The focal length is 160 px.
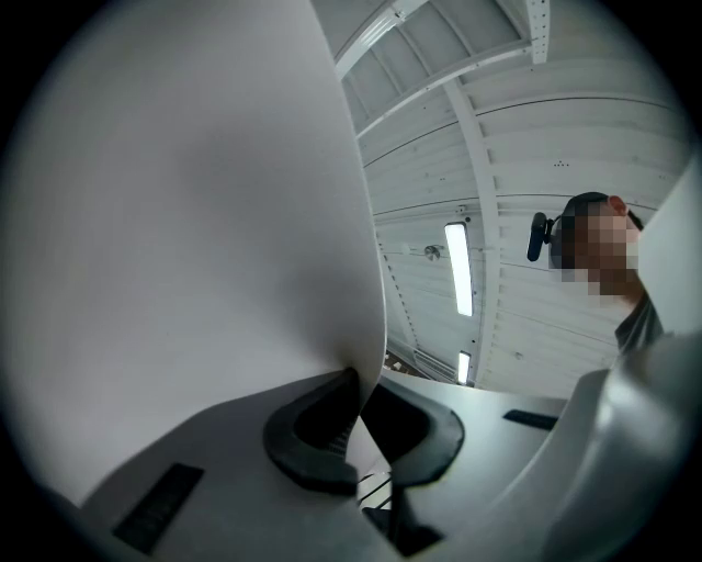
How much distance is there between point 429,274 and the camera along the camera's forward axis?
2328 mm

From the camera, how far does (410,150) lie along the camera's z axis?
1.449 m

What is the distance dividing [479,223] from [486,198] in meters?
0.266

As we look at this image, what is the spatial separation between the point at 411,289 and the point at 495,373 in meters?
2.268

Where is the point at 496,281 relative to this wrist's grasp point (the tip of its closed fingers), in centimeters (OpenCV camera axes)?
(167.7, -7.1, 146.6)

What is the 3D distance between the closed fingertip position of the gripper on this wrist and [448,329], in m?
3.136

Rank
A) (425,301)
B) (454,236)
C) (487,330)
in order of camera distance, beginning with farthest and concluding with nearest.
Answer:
(425,301) > (487,330) > (454,236)

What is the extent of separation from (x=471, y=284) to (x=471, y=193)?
35.99 inches

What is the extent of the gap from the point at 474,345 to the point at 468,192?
2393 millimetres

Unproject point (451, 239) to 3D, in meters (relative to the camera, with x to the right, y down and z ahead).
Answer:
(0.941, -0.409, 1.405)

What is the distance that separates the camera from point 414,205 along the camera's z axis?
1854 mm

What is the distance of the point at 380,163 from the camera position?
5.908 feet

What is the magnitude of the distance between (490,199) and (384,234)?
1567mm

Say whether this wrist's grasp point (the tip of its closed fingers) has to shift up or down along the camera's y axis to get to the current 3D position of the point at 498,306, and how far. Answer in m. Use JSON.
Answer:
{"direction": "down", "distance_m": 0.254}

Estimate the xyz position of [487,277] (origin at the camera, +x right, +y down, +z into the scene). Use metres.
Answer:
(1.608, -0.070, 1.646)

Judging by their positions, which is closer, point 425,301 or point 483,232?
point 483,232

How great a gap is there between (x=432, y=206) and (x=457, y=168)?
0.508m

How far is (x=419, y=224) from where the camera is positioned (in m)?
1.960

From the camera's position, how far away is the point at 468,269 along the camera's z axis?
56.35 inches

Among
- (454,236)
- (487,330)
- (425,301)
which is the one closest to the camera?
(454,236)

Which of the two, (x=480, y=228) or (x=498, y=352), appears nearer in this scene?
(x=480, y=228)

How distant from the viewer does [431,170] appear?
1437 millimetres

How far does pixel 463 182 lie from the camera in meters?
1.283

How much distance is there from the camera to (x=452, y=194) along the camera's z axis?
4.701ft

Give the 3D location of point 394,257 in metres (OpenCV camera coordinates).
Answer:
(0.705, -0.425, 2.681)
